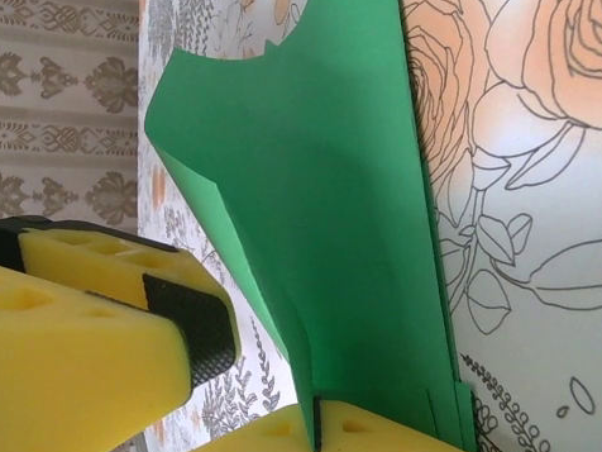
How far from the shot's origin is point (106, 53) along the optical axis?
24.22 inches

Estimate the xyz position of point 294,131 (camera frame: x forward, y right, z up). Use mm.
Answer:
(126, -2, 24)

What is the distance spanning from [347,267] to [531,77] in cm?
5.2

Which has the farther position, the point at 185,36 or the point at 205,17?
the point at 185,36

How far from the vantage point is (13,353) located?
0.239ft

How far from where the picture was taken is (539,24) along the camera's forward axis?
6.7 centimetres

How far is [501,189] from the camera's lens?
0.073 meters

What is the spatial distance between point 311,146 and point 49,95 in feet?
1.906

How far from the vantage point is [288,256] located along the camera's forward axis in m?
0.117

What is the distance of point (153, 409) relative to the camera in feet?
0.274

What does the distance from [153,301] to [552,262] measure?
0.081 metres

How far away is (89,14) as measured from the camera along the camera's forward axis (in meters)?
0.602

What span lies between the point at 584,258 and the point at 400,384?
43 millimetres

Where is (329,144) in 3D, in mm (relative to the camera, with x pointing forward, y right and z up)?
(113, 7, 18)

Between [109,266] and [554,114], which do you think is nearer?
[554,114]

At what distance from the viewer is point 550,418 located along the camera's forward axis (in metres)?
0.065

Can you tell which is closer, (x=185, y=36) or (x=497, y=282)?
(x=497, y=282)

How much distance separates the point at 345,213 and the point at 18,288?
6.4 cm

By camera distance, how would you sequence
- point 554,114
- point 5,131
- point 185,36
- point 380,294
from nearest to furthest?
1. point 554,114
2. point 380,294
3. point 185,36
4. point 5,131

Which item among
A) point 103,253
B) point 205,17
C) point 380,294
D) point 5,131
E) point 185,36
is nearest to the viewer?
point 380,294

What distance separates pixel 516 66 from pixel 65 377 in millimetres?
82

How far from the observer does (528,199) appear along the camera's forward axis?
68mm

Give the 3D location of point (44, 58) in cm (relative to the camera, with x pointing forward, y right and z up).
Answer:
(58.9, -30.2, 19.7)
